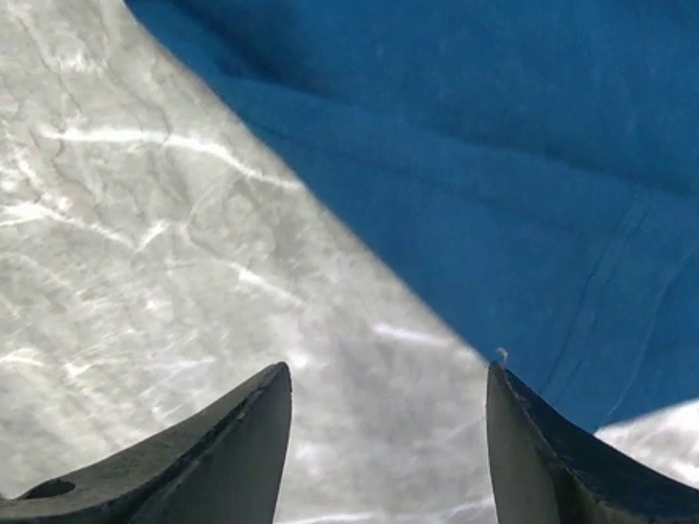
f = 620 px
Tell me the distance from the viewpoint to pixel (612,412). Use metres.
0.204 metres

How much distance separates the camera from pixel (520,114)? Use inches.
6.5 inches

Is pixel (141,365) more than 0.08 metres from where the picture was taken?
yes

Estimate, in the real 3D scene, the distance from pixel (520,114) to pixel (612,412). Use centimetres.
11.1 centimetres

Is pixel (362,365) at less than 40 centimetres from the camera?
yes

